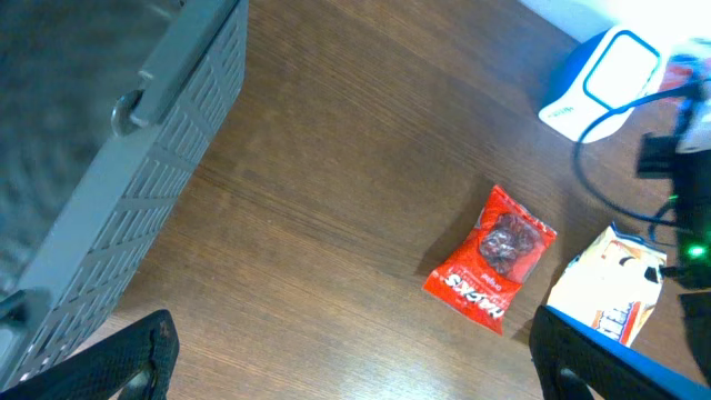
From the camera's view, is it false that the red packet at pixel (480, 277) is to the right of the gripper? No.
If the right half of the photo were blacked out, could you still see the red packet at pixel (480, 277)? No.
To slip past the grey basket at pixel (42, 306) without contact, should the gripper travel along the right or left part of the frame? Right.
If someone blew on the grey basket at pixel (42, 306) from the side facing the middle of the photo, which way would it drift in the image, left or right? Left.
